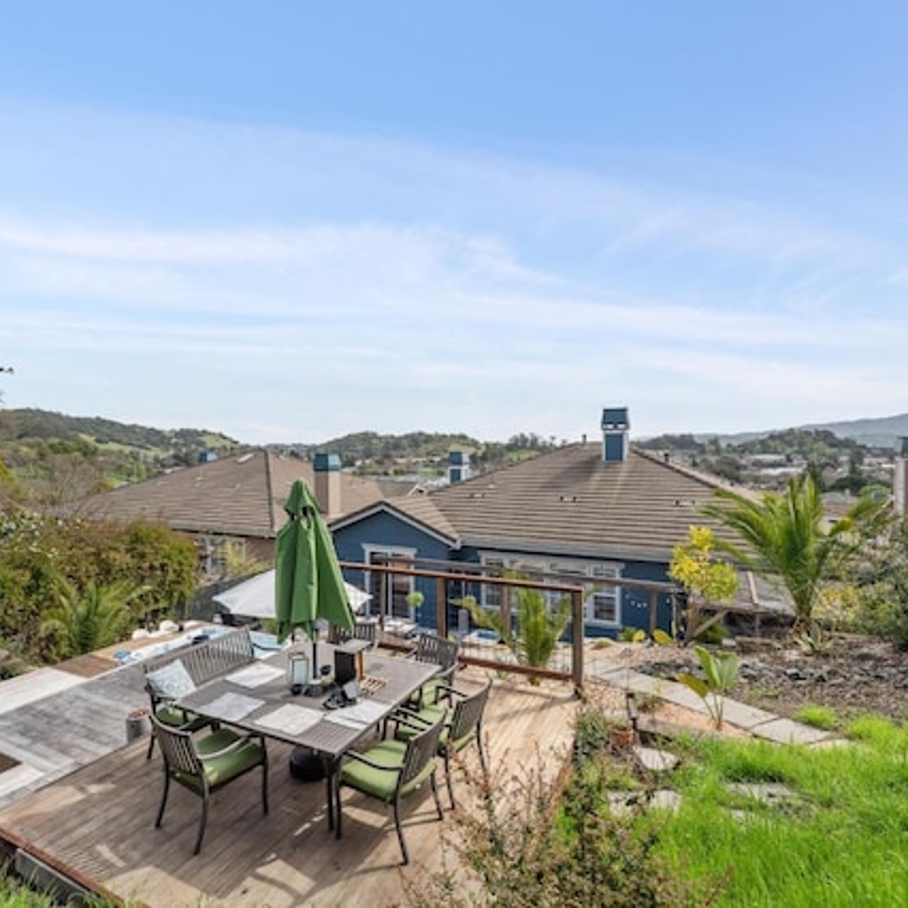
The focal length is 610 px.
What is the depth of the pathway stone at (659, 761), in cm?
470.9
